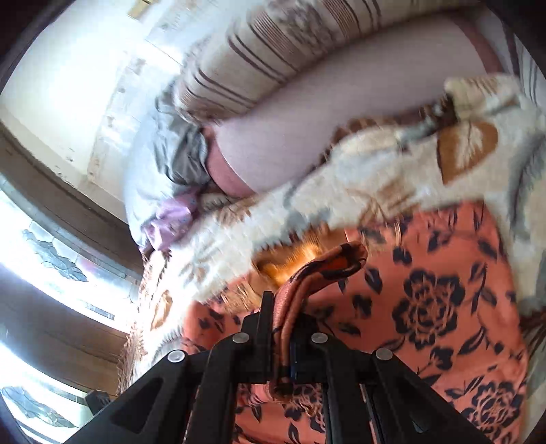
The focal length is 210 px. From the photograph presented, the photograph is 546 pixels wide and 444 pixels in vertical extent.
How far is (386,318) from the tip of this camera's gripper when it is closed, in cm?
12.5

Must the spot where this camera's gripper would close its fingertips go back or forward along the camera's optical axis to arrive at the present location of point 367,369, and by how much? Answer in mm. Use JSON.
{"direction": "back", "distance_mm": 66}

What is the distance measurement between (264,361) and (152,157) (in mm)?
663

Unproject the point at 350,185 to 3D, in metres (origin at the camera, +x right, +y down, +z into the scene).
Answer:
(0.115, -0.084, 0.305)

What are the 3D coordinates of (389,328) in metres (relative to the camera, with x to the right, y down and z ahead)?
(0.110, 0.086, 0.170)

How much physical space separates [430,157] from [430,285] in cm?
19.4

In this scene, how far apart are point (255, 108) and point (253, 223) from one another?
0.237 meters

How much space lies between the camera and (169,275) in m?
0.562

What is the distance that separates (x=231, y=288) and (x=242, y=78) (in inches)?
13.72

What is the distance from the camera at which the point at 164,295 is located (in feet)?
1.700

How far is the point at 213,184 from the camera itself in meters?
0.550

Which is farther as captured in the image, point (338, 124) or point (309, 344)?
point (338, 124)

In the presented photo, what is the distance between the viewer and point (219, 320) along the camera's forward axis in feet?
0.984

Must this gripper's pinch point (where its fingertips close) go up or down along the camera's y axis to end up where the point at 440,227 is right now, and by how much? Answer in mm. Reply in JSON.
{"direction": "up", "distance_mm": 50}

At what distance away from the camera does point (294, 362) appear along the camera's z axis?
71 millimetres

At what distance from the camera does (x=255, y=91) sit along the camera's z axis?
293mm

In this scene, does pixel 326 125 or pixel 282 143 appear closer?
pixel 326 125

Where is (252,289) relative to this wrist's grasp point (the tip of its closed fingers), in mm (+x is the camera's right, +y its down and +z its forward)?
(-38, 39, 190)

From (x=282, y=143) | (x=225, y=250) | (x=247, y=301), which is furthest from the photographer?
(x=225, y=250)

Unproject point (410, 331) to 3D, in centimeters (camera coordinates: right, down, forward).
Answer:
(12.7, 8.7, 15.5)

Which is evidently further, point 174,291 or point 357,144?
point 174,291

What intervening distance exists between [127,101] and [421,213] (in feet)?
3.086

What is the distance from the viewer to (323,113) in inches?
12.67

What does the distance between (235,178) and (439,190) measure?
16.43 inches

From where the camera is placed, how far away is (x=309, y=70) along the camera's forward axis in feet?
0.907

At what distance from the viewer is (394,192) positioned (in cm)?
24.9

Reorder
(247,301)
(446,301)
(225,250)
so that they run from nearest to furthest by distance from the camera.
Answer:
1. (446,301)
2. (247,301)
3. (225,250)
